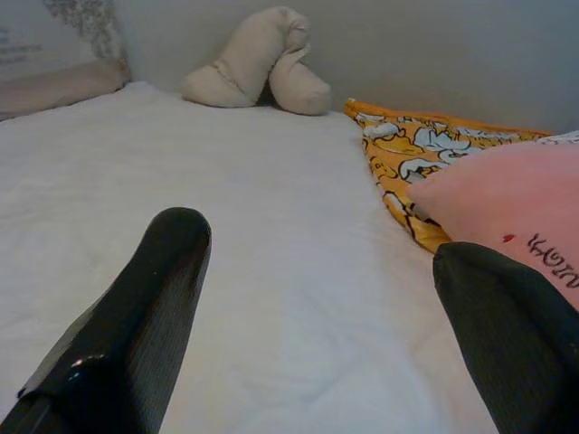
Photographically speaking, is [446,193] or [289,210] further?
[289,210]

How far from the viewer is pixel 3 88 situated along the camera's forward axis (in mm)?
790

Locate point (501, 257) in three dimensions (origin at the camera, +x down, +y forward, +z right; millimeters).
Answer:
(9, 86, 48)

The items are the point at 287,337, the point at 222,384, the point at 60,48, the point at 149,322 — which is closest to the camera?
the point at 149,322

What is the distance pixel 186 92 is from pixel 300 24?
40.3 centimetres

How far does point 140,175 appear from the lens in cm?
58.8

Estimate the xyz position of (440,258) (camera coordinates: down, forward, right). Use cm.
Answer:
(1.1, 10.2, 4.0)

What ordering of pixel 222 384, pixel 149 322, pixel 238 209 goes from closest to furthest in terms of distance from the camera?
pixel 149 322 → pixel 222 384 → pixel 238 209

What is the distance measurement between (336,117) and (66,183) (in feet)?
2.816

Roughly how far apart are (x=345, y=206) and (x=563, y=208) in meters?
0.308

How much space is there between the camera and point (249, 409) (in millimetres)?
263

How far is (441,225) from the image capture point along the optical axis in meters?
0.486

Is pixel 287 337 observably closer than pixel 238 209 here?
Yes

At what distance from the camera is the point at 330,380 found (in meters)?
0.289

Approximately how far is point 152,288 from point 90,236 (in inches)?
15.85

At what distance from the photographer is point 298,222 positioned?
518mm

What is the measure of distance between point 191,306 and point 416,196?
1.617 feet

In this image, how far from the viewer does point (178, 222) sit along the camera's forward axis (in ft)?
0.307

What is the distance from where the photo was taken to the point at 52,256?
0.372 metres

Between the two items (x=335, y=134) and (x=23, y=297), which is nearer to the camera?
(x=23, y=297)

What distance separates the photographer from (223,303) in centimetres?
34.6

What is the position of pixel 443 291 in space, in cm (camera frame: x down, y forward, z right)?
(1.9, 10.1, 4.1)

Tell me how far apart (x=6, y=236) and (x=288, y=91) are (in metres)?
0.905
